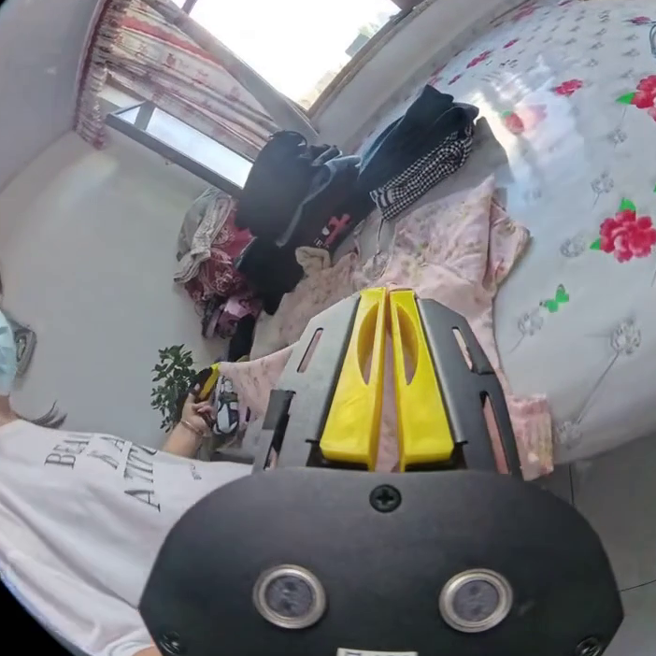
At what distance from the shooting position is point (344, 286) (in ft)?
2.790

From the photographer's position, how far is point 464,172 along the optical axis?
0.519 m

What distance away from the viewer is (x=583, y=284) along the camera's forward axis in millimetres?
226

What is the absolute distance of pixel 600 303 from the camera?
20.1 centimetres

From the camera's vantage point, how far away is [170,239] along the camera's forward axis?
214.1cm

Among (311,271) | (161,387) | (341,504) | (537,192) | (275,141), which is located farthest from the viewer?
(161,387)

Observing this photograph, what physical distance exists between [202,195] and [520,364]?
2556 mm

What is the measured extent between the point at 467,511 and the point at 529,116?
774 mm

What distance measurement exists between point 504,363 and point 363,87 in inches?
81.49

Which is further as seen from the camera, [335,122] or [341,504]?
[335,122]

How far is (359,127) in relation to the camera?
165.2 cm

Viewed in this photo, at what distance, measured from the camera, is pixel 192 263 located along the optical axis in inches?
73.28

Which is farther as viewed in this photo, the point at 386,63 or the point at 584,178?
the point at 386,63

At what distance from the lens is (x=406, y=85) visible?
4.188ft

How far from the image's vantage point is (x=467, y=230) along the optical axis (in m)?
0.410

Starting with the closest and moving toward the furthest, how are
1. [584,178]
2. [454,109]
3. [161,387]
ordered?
[584,178], [454,109], [161,387]

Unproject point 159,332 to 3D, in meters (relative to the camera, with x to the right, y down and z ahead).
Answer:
(-1.339, 0.062, 1.891)

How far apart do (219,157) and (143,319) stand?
1.534 meters

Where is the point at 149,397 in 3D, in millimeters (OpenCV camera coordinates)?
(-1294, 516, 1661)

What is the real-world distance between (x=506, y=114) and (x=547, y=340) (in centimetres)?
65.4

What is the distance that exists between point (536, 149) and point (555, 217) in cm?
21.0

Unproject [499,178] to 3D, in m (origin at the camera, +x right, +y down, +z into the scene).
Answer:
(0.351, -0.309, 0.411)

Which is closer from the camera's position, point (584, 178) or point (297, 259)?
point (584, 178)
